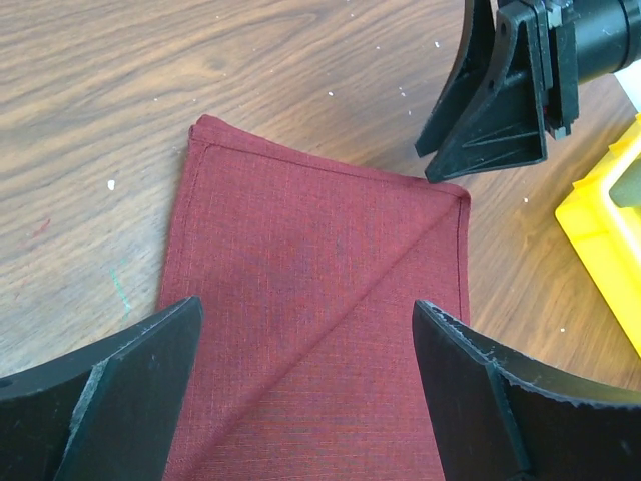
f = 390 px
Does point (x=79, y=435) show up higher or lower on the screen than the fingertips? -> lower
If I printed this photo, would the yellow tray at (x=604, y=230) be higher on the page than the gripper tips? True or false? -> true
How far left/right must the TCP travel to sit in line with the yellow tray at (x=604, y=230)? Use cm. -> right by 29.6 cm
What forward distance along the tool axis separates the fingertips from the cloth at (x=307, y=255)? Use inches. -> 4.0 in
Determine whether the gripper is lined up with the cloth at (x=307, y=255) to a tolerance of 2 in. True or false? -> false
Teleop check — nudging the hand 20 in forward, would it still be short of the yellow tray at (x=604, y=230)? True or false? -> false
